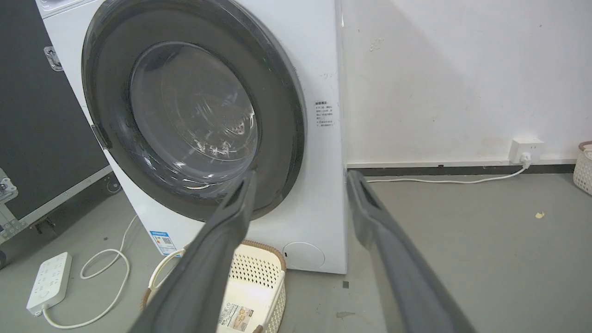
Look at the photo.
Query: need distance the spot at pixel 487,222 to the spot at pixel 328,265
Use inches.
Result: Approx. 22.1 inches.
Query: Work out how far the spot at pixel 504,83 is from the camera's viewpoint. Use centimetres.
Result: Approx. 77.2 centimetres.
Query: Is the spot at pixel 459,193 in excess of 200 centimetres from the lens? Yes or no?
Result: No.
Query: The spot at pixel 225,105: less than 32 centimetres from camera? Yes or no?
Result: No.
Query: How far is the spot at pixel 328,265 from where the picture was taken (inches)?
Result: Approx. 23.7 inches.
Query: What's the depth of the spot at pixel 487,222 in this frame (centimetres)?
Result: Approx. 72.1 centimetres.
